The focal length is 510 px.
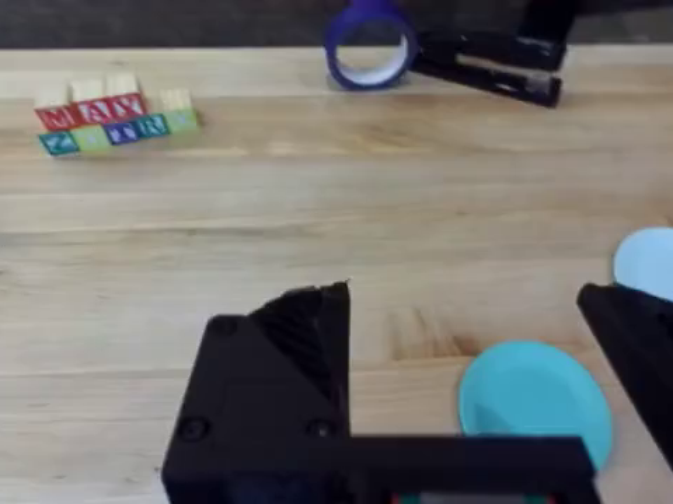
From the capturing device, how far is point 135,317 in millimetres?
433

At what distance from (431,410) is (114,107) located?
1.339ft

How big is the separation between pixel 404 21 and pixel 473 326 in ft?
1.043

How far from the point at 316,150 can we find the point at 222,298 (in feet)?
0.628

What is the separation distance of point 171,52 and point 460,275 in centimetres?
44.1

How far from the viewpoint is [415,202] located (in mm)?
500

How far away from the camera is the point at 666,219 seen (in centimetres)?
48.8

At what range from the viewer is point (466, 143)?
543 mm

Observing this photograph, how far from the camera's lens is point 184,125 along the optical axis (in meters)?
0.547

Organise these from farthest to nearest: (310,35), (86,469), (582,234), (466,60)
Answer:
(310,35), (466,60), (582,234), (86,469)

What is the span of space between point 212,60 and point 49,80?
0.185m

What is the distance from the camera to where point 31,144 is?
21.30 inches

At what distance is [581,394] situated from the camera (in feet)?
1.283

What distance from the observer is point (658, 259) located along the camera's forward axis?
1.500 ft

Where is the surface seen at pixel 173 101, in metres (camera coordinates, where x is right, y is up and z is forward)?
(-0.169, 0.156, 0.535)

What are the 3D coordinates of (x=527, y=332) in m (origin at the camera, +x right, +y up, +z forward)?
(0.161, -0.068, 0.425)

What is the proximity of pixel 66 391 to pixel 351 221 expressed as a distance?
0.904 ft

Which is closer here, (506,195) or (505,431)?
(505,431)

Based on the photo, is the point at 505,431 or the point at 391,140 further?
the point at 391,140

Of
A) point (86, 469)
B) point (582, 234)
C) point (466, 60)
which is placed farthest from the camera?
point (466, 60)

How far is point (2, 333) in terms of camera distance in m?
0.425

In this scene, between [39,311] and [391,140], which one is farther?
[391,140]

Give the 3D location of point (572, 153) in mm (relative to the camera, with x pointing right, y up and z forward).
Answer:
(250, 105, 535)
